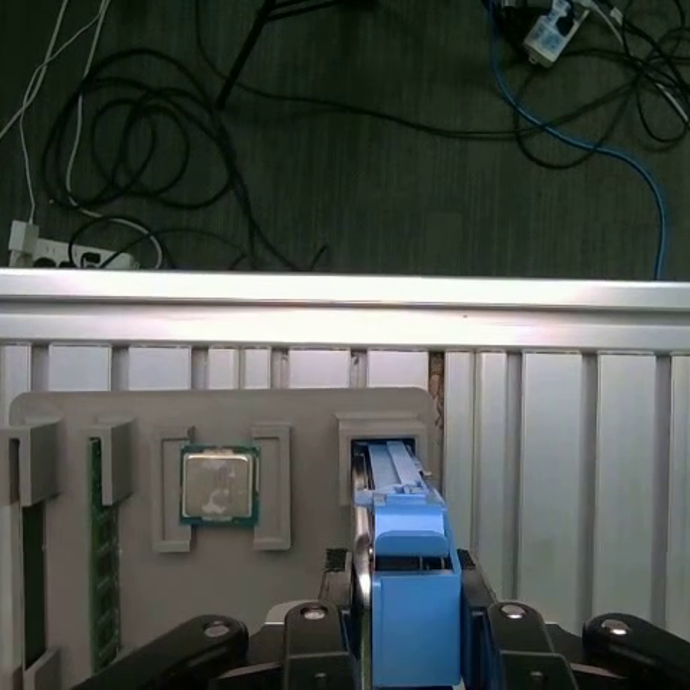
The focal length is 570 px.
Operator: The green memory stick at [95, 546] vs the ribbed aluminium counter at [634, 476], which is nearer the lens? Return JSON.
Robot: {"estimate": "green memory stick"}
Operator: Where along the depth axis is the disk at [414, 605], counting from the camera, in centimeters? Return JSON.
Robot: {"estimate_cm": 12.7}
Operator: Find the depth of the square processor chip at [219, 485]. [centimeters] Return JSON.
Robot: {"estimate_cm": 26.6}
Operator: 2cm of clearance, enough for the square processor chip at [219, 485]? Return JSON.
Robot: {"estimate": false}
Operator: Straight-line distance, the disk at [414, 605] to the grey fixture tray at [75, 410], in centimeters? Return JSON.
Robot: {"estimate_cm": 21.6}
